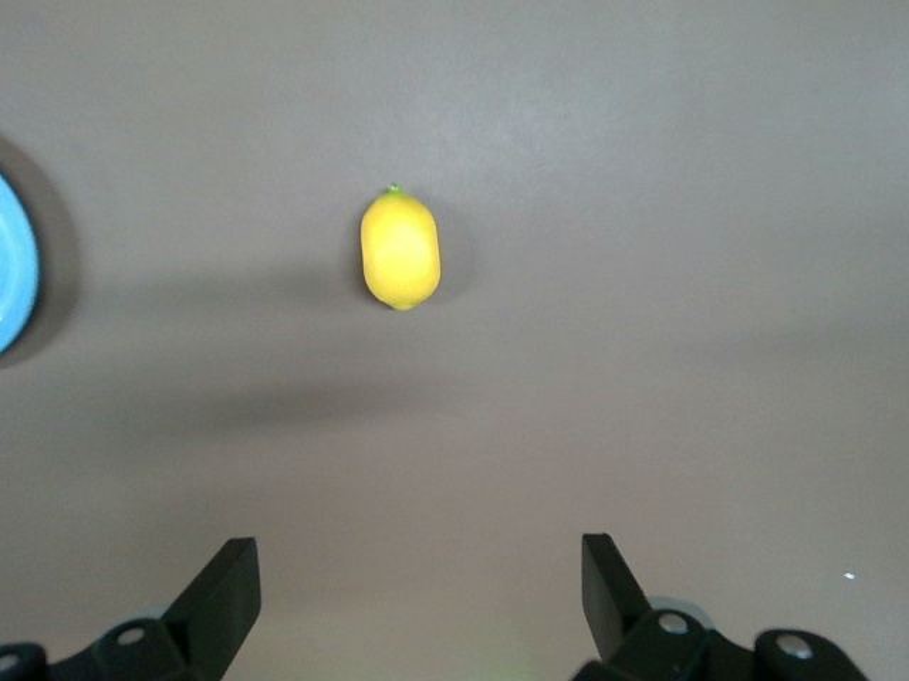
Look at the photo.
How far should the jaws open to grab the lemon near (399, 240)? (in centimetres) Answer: About 5 cm.
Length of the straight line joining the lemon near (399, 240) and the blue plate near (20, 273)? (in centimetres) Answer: It comes to 28 cm.
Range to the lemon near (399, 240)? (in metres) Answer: Roughly 0.39 m from the viewpoint.
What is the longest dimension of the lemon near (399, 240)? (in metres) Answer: It measures roughly 0.09 m.
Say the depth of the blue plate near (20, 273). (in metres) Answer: The depth is 0.40 m.
